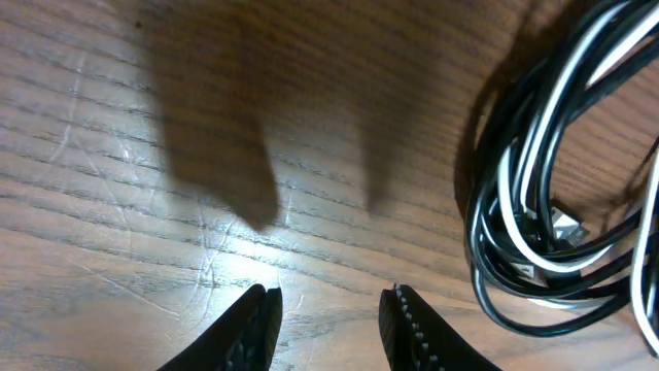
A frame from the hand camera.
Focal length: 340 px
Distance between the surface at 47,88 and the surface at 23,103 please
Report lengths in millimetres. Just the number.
7
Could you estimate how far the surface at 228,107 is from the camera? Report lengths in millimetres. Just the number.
91
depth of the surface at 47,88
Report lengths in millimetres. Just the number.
80
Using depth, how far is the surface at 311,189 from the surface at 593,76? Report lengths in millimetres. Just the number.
86
